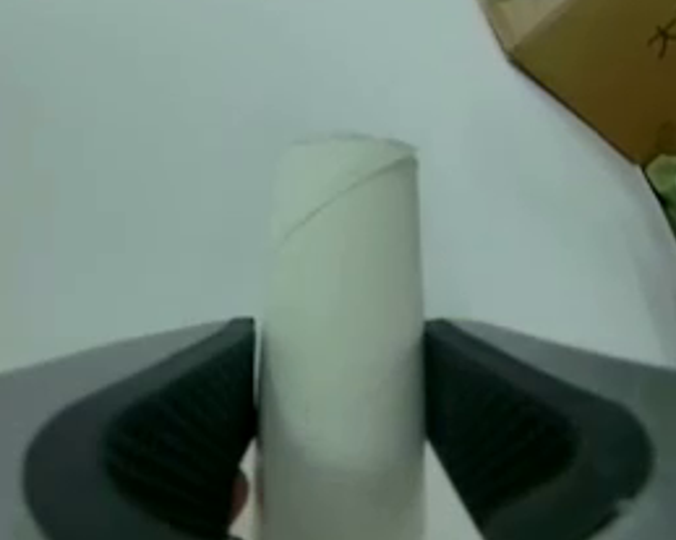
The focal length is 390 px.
Question: Tell me: point (50, 225) or the empty cardboard tube near (343, 348), which is nearer the camera?
Answer: The empty cardboard tube near (343, 348).

Question: How far does point (648, 27) lie from the point of view of this shot? No need to be exact.
Answer: 515 millimeters.

Question: Need depth of point (515, 19) from the camera. No need to be exact.
Answer: 619 millimeters.

Question: I'm wondering how far the empty cardboard tube near (343, 348) is from point (648, 27). No need to be exact.
Answer: 836 millimeters.

Question: I need to know if point (366, 58) is closer than 770 millimeters to the camera. (yes/no)
Answer: Yes.

